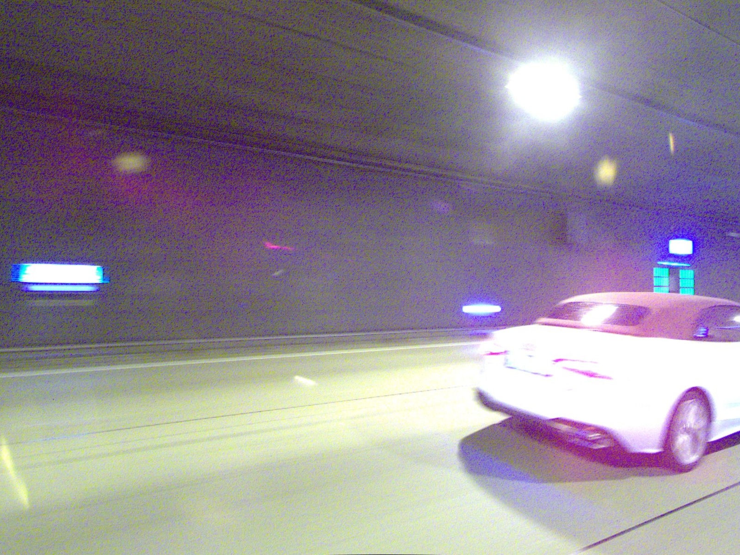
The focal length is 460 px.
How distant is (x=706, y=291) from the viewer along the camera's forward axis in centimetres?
1934

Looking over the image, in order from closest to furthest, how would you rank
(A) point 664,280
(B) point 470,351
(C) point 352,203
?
(B) point 470,351 → (C) point 352,203 → (A) point 664,280

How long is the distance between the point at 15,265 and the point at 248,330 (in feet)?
14.0

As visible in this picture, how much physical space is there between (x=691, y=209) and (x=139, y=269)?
20588 mm

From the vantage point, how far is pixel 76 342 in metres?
8.68

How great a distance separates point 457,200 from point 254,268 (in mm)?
6120

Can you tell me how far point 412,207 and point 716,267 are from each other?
16123 mm

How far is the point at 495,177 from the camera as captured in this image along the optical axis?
13.5m

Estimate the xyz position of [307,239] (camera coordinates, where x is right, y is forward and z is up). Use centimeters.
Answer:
(-148, 1094, 87)

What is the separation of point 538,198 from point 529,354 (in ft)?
42.4

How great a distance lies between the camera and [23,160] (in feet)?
27.6

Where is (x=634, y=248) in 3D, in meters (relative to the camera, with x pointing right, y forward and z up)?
(10.16, 17.09, 1.08)

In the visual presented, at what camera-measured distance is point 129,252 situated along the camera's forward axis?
9.15 meters

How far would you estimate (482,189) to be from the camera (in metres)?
13.6

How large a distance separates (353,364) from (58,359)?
481 cm

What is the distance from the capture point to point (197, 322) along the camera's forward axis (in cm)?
973

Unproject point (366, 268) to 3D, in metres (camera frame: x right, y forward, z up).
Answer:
(-0.07, 11.65, 0.22)

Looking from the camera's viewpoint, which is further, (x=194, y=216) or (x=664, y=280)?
(x=664, y=280)

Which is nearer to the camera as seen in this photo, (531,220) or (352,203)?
(352,203)

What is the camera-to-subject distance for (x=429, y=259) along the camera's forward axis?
12.5 m

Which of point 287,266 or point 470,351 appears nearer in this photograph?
point 470,351

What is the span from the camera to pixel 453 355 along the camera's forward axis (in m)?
3.19

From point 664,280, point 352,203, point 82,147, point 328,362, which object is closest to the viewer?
point 328,362
